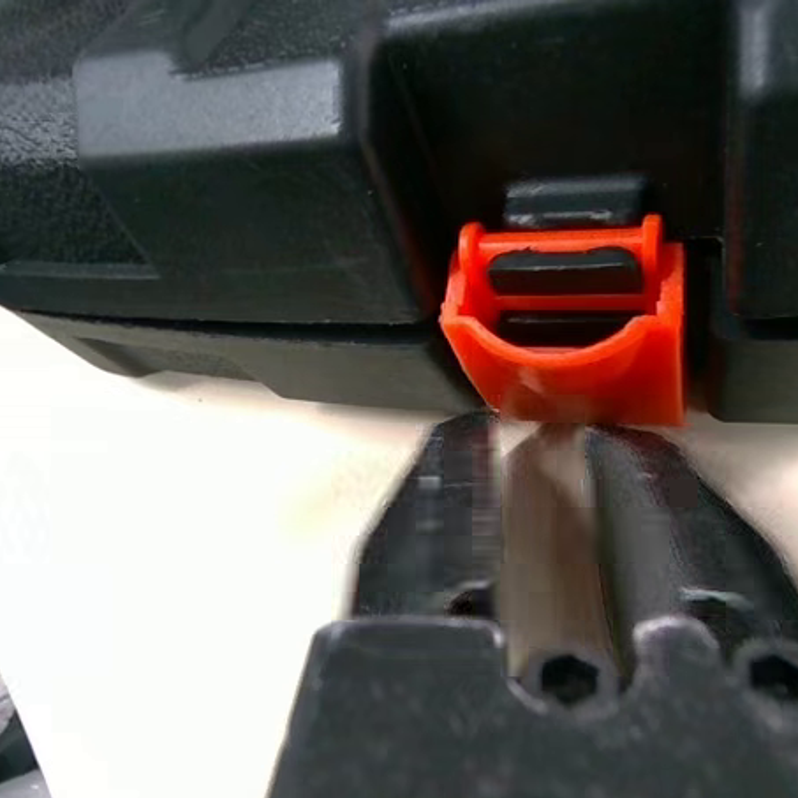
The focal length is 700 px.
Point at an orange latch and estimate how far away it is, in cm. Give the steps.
Location: (541, 374)
Edge pixels: (441, 319), (684, 319)
Size in the image = 684 − 441 = 243 px
Actual size ≈ 2.7 cm
Distance from the camera = focal length × actual size ÷ size in the image = 700 × 2.7 ÷ 243 = 7.8 cm
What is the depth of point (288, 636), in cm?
10.6
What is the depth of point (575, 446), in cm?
9.9
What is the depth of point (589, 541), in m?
0.09
